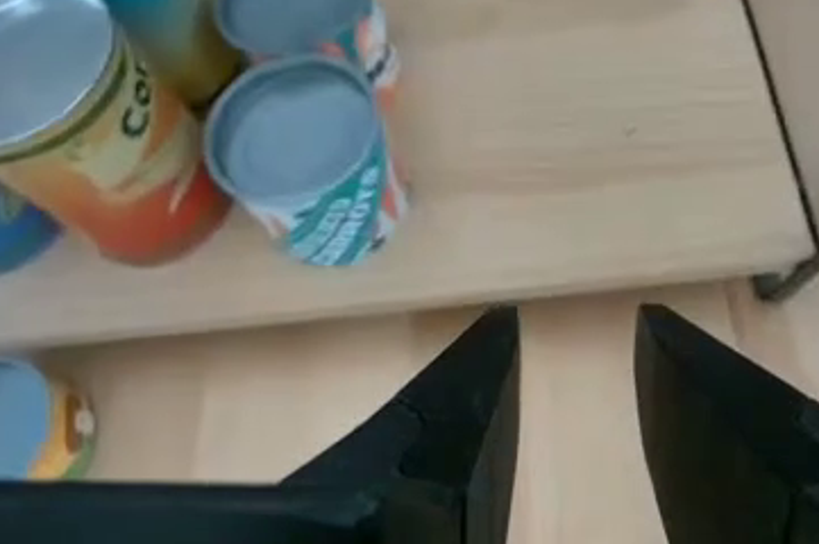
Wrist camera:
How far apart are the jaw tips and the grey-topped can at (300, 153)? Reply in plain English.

The distance from the fingertips to the grey-topped can at (300, 153) is 7.1 inches.

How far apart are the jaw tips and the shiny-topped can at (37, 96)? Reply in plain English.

The distance from the fingertips to the shiny-topped can at (37, 96) is 8.1 inches.

